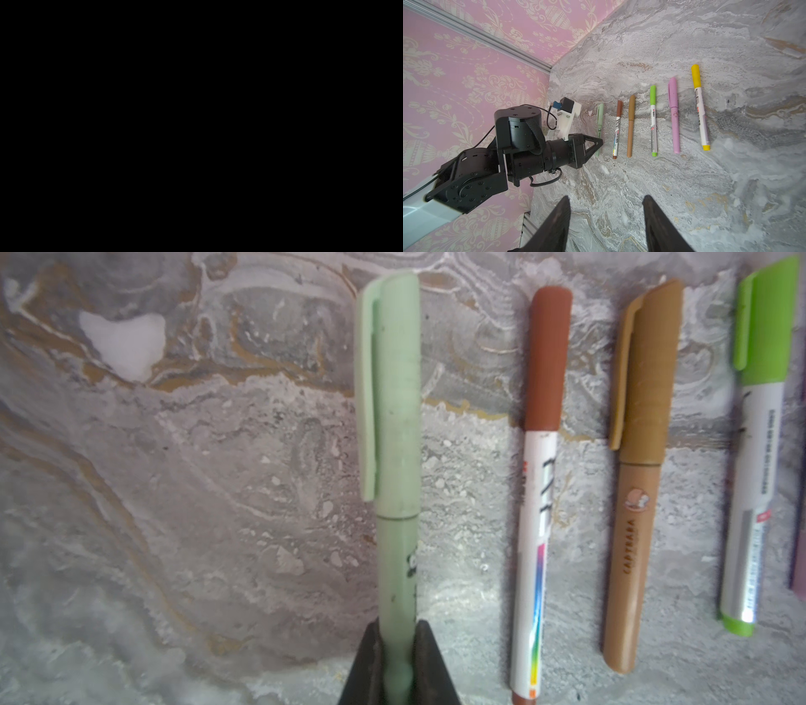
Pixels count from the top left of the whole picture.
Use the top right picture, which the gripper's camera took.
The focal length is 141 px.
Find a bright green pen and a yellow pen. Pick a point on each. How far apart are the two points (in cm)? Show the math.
Bright green pen: at (653, 122), depth ≈ 29.0 cm
Yellow pen: at (700, 109), depth ≈ 23.5 cm
Gap across the image ≈ 6.2 cm
Depth gap = 29.0 - 23.5 = 5.5 cm
Distance = √(gap across the image² + depth gap²) = √(6.2² + 5.5²) = 8.3 cm
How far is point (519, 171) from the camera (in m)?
0.252
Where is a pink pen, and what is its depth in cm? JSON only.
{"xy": [674, 117], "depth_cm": 26.3}
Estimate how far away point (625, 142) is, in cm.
34.3
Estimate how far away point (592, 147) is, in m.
0.362
